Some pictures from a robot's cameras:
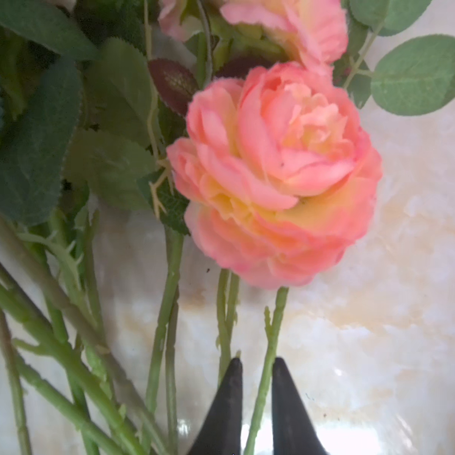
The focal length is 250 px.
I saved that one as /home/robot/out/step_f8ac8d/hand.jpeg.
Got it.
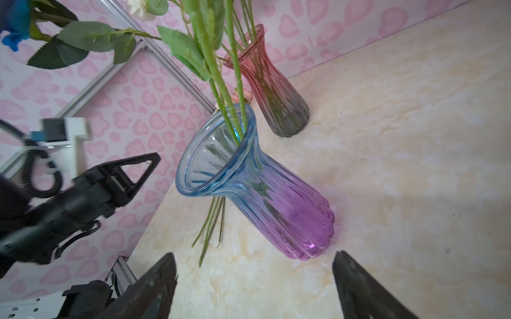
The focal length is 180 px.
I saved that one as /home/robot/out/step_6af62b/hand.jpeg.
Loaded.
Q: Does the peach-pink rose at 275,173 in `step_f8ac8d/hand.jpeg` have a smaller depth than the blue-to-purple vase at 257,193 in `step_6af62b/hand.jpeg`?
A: Yes
